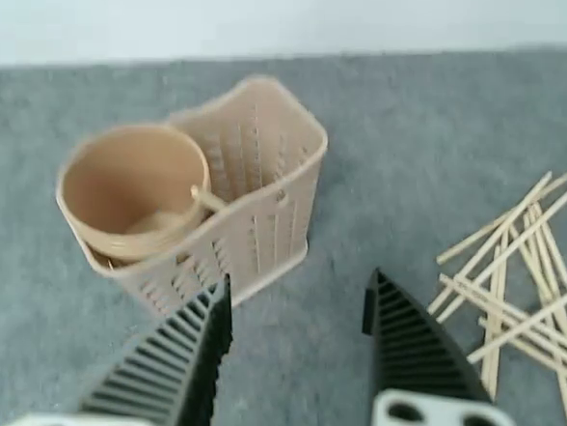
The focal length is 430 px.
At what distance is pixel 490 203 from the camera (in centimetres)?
39.2

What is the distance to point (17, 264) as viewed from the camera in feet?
1.204

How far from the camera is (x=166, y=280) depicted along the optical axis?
249 millimetres

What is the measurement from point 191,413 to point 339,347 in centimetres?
27.0

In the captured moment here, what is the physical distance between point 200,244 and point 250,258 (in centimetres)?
6.8

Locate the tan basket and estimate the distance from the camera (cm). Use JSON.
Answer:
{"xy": [259, 200], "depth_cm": 24.3}

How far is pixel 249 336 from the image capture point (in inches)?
13.42

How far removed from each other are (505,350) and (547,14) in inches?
14.27

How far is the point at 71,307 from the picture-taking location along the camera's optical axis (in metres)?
0.352

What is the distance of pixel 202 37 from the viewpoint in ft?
1.578

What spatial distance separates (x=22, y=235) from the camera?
37.8cm

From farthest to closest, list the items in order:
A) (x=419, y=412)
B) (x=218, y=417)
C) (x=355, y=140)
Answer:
(x=355, y=140), (x=218, y=417), (x=419, y=412)

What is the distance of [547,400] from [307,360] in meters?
0.176

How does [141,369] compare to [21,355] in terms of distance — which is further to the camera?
[21,355]

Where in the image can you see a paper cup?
[134, 184]

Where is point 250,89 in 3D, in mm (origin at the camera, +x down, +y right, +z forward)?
(-83, -22, 291)

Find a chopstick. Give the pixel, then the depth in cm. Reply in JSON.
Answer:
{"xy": [205, 198], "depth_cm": 25.2}

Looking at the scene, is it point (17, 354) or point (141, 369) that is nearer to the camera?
point (141, 369)

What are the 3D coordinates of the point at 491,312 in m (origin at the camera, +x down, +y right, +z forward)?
(0.078, 0.163, 0.348)

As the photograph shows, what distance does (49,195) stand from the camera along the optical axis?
0.394m
